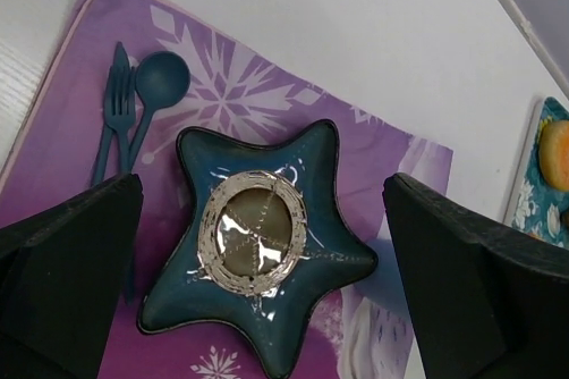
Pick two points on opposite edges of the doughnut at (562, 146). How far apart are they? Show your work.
Actual span ≈ 9.7 cm
Edge pixels: (562, 120), (562, 191)
Apparent span = 191 − 120 = 71 px
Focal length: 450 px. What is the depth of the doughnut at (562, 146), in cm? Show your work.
Depth = focal length × actual span / apparent span = 450 × 9.7 / 71 = 61.5 cm
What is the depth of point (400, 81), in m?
0.484
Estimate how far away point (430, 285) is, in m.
0.110
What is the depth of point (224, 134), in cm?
33.7
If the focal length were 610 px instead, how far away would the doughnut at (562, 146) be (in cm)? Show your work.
Depth = focal length × actual span / apparent span = 610 × 9.7 / 71 = 83.3 cm
